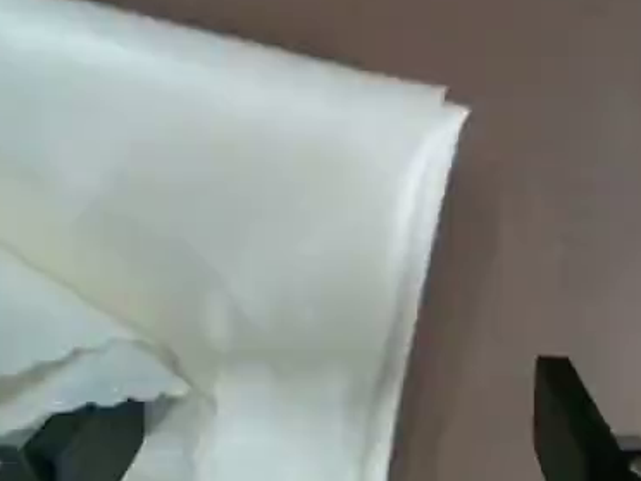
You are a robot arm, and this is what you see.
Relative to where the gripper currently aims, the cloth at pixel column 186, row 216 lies 34mm left and 37mm up.
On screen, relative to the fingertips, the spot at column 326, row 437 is lower.
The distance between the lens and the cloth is 147mm.
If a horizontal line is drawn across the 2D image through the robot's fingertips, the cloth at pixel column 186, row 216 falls above it.
